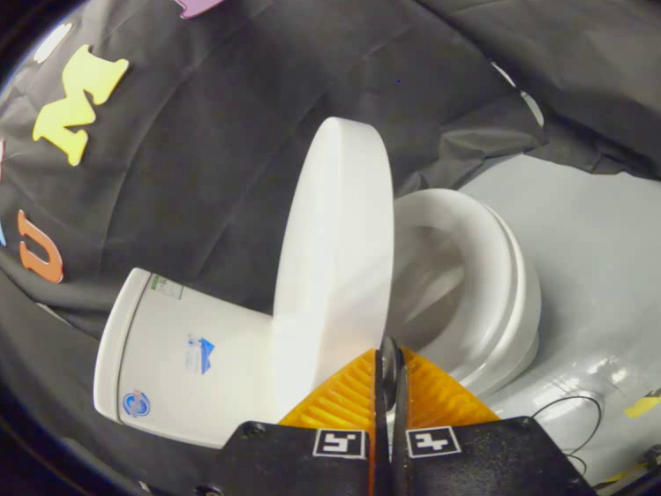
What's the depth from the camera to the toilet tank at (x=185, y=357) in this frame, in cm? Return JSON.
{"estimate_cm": 40.2}

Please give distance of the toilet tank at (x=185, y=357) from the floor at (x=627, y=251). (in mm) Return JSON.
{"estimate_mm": 921}

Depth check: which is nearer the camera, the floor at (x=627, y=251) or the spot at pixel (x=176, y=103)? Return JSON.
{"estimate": "floor at (x=627, y=251)"}

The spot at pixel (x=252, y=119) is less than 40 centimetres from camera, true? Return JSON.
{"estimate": false}

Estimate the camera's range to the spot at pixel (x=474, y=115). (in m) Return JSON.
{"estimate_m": 0.771}

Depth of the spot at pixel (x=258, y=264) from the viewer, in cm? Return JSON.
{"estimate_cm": 106.8}

